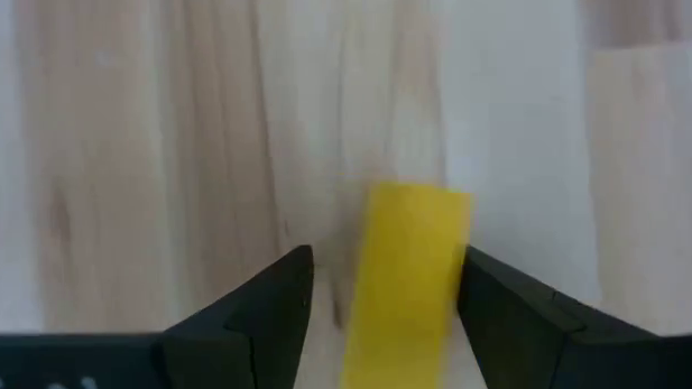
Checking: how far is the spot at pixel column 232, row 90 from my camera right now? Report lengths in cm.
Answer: 11.0 centimeters.
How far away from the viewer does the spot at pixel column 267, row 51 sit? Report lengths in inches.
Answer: 4.3 inches.
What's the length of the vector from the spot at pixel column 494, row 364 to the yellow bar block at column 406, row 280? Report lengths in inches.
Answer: 1.1 inches.
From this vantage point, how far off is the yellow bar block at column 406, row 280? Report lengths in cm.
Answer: 9.7 centimeters.
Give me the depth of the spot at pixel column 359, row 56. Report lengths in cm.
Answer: 10.9 centimeters.
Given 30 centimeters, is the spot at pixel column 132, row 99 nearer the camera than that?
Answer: Yep.
